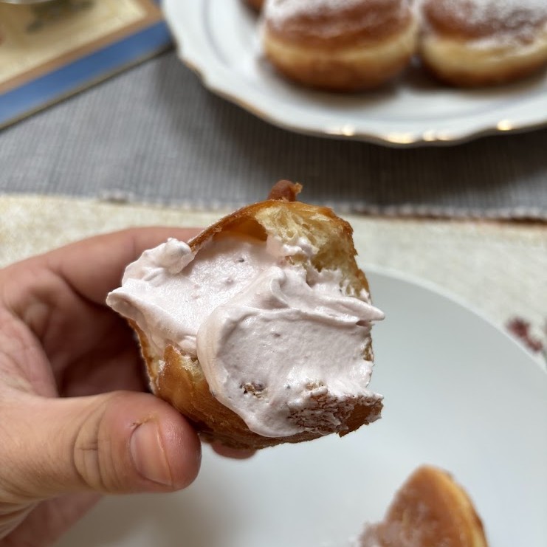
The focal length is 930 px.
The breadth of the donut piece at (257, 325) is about 2.6 inches.
